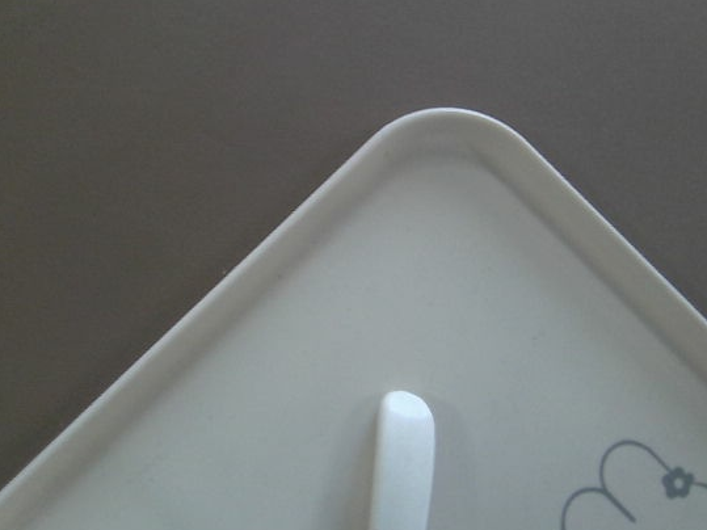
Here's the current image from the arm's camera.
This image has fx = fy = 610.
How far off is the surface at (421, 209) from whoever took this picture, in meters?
0.194 meters

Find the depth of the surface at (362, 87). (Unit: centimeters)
19.9 centimeters

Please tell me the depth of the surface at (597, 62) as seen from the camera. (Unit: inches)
8.4 inches

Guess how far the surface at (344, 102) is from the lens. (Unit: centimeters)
19.7 centimeters

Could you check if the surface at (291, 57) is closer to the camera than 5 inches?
nope

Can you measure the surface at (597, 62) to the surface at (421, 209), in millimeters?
83 millimeters

